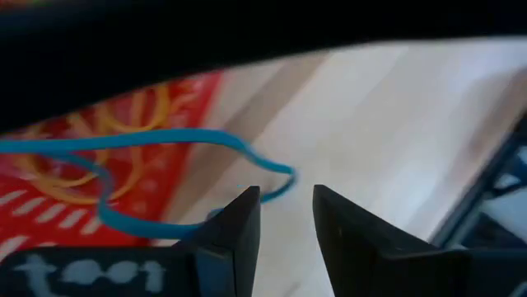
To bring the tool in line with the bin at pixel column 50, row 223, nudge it left.
